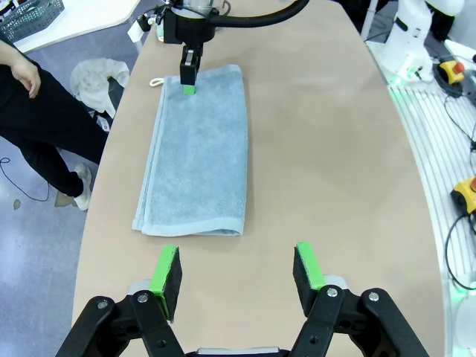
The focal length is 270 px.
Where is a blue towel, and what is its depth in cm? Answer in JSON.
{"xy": [194, 186], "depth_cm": 43.1}
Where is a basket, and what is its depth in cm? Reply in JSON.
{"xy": [33, 15], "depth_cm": 71.6}
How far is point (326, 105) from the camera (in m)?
0.50
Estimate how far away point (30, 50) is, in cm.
75.5
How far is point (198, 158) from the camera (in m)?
0.46
